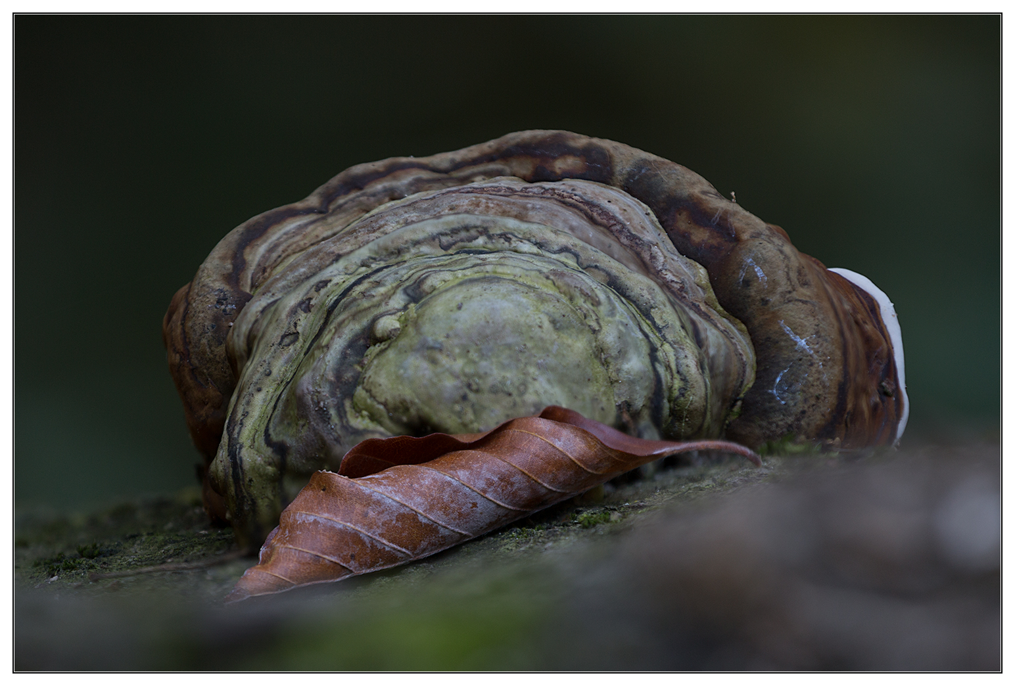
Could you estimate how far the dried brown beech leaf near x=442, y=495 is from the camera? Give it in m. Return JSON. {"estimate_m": 0.129}
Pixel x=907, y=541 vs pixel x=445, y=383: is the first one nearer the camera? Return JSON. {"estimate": true}
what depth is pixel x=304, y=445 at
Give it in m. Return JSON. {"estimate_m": 0.150}
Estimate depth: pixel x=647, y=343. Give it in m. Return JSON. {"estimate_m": 0.159}
